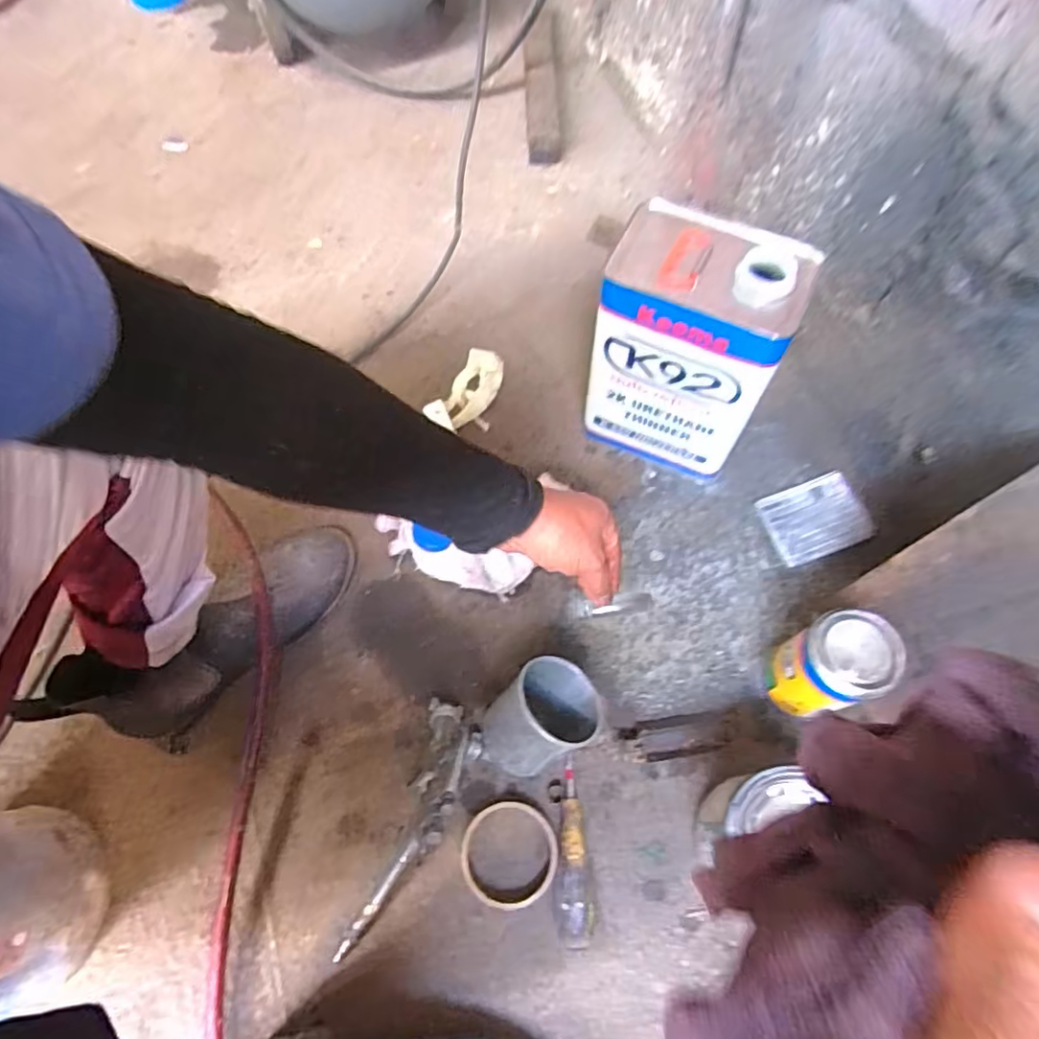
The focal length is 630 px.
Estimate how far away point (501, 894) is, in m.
0.554
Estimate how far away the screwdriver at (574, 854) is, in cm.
55.8
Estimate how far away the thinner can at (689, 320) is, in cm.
64.0
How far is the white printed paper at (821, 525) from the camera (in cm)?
69.5
